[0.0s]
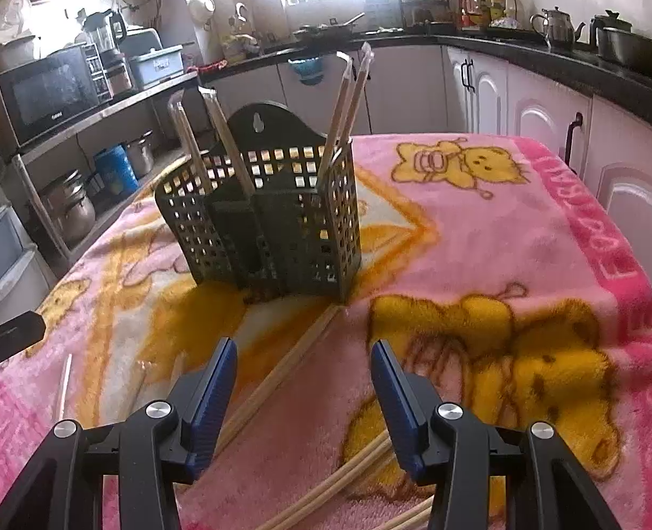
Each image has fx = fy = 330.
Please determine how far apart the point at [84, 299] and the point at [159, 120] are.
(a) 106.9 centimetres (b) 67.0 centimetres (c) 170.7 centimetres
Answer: (c)
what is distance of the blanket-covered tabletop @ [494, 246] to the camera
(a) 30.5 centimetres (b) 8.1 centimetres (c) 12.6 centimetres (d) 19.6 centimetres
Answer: (a)
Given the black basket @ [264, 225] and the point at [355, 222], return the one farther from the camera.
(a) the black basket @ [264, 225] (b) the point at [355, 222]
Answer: (b)
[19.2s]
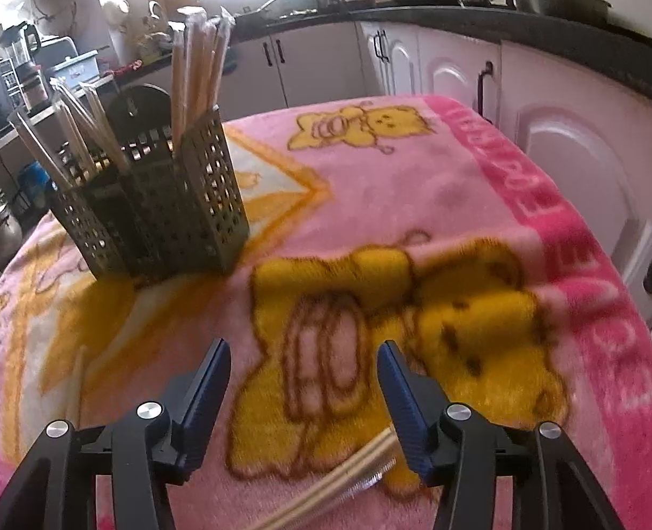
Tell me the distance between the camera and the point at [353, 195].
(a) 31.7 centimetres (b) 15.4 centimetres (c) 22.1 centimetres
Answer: (a)
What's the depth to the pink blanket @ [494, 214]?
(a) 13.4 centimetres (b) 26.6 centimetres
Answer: (b)
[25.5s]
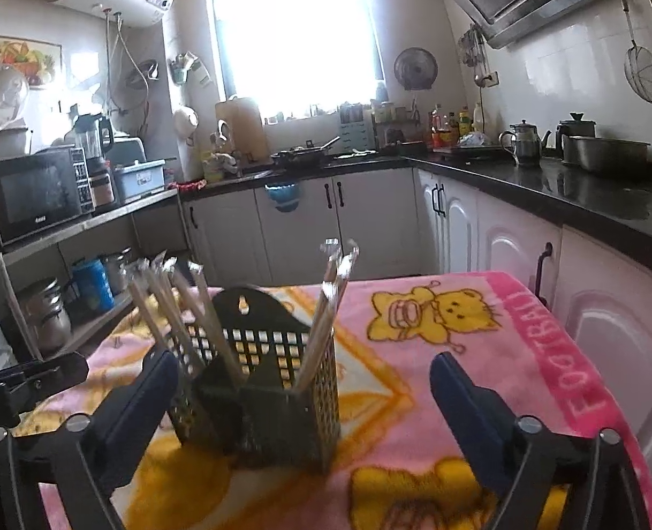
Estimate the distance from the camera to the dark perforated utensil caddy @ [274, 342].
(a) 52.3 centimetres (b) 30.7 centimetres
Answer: (b)
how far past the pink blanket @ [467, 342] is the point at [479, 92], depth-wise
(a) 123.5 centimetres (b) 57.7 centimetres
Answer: (a)
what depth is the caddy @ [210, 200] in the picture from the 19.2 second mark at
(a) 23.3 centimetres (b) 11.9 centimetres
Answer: (a)
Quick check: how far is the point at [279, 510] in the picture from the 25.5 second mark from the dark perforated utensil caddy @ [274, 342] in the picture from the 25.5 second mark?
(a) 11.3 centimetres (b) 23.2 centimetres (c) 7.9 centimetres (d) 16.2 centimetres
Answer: (d)
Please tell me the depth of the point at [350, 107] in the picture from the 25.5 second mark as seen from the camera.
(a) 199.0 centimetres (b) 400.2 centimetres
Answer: (a)
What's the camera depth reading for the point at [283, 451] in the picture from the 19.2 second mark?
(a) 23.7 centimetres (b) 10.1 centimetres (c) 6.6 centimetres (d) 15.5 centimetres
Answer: (d)
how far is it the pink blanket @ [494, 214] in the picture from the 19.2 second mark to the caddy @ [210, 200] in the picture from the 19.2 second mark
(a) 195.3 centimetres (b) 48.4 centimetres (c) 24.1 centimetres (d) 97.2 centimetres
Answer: (c)
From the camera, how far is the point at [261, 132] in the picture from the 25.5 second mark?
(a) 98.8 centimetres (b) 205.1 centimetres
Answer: (b)
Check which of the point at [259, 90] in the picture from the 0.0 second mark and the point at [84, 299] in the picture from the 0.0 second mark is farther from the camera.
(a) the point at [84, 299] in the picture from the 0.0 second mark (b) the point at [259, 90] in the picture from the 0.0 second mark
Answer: (b)
